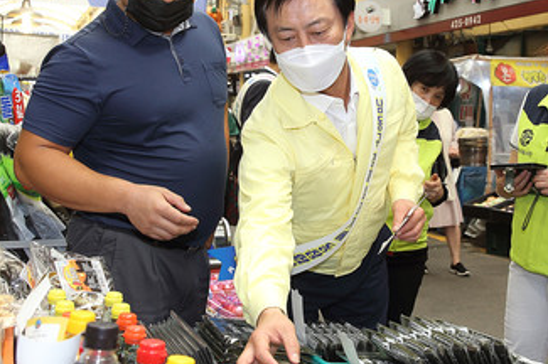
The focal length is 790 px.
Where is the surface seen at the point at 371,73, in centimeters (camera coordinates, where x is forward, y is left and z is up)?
(227, -28, 32)

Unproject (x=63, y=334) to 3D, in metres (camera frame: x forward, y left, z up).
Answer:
(1.21, 0.31, -0.23)

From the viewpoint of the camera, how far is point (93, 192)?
2.17m

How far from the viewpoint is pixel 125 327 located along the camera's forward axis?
1.34 metres

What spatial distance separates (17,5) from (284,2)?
39.7 meters

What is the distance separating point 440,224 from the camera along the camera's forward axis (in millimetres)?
6752

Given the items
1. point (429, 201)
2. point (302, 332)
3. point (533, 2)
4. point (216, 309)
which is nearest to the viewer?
point (302, 332)

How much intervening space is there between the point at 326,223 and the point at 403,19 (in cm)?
1036

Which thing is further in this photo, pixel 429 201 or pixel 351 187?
pixel 429 201

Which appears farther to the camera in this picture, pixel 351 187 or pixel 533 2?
pixel 533 2

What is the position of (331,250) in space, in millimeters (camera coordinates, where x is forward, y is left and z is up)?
(2285, -167, -199)

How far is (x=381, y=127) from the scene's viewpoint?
2.22 m

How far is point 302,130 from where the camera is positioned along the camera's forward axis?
6.97 ft

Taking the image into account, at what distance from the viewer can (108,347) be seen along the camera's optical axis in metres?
0.90

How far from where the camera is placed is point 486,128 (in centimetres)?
931

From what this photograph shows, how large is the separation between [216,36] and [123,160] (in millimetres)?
612

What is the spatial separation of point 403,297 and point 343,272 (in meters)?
1.54

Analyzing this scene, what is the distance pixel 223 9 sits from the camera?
2228 cm

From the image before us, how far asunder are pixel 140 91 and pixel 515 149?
167 cm

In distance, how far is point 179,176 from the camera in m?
2.36

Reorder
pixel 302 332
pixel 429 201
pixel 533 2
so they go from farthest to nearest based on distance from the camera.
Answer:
pixel 533 2 → pixel 429 201 → pixel 302 332

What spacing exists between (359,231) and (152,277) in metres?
0.62

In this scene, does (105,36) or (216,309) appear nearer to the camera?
(105,36)
